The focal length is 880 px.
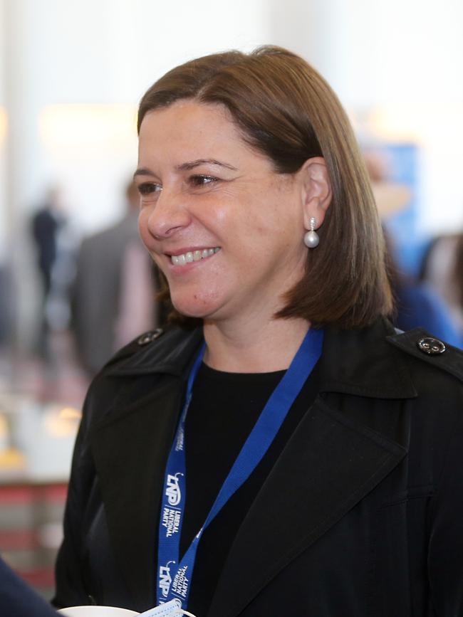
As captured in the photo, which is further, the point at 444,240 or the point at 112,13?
the point at 112,13

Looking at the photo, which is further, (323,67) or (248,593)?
(323,67)

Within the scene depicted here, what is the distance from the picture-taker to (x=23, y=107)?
10.2 metres

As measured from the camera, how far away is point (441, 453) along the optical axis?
1477mm

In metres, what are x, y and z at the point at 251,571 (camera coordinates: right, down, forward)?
(0.03, 0.44, 1.46)

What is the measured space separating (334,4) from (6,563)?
9.64m

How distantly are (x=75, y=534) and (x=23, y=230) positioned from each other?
934 cm

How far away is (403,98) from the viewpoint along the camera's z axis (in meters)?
9.94

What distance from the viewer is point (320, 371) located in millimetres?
1632

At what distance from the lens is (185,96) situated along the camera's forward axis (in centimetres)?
159

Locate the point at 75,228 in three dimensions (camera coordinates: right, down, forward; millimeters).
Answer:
(-1966, -1017, 11133)

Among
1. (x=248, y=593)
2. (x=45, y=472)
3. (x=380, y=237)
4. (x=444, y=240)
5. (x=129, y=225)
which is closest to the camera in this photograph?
(x=248, y=593)

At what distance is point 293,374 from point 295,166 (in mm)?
381

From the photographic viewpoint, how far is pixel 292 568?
1.47 meters

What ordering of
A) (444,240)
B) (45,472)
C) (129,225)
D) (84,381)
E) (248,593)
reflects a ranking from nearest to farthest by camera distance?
(248,593) → (45,472) → (129,225) → (444,240) → (84,381)

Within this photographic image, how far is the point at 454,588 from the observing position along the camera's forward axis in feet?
4.78

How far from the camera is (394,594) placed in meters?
1.46

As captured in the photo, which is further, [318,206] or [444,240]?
[444,240]

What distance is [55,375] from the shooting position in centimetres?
1003

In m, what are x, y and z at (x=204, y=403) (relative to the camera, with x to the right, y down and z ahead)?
(-0.05, 0.19, 1.76)

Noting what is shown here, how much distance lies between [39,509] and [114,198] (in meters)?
7.42

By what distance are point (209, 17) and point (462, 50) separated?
9.11 feet

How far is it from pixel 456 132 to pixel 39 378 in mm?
5497
